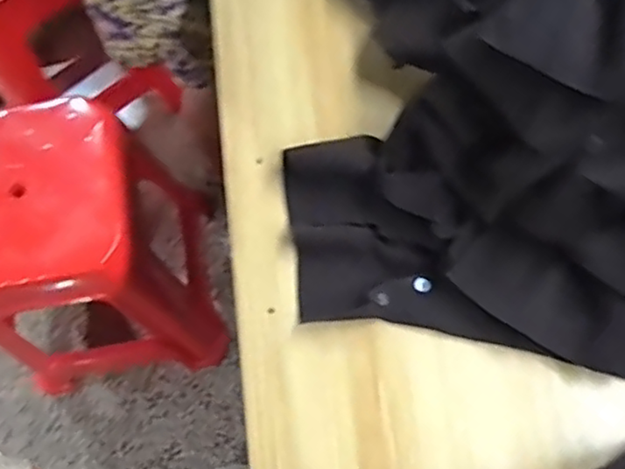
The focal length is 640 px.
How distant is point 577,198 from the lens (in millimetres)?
586

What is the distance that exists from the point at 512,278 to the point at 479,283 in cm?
3.3

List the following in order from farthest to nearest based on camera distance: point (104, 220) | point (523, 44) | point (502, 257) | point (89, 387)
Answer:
point (89, 387) > point (104, 220) > point (502, 257) > point (523, 44)

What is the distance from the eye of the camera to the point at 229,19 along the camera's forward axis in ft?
2.662

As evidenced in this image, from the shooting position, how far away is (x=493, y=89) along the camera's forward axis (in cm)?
59.7

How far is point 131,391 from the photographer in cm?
136.2

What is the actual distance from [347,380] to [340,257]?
0.446 ft

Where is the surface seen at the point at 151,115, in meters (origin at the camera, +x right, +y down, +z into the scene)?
(-0.380, -0.276, 1.581)

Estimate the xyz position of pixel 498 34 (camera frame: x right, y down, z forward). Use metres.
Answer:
(0.165, -0.173, 0.585)

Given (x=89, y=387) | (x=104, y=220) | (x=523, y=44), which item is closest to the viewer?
(x=523, y=44)

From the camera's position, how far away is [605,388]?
0.644 metres

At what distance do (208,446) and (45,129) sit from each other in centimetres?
70.0

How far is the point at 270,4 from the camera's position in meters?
0.822

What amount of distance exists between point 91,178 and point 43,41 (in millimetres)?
667

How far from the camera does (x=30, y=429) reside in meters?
1.336

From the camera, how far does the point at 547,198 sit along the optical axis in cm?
59.5

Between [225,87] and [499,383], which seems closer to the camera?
[499,383]

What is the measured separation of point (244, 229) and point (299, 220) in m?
0.066

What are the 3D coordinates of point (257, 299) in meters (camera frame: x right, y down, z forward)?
(-0.059, 0.073, 0.693)

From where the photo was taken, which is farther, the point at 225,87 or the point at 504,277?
the point at 225,87

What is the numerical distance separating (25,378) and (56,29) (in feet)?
2.566

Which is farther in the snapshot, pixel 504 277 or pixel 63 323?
pixel 63 323

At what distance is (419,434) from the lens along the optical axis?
2.037 ft
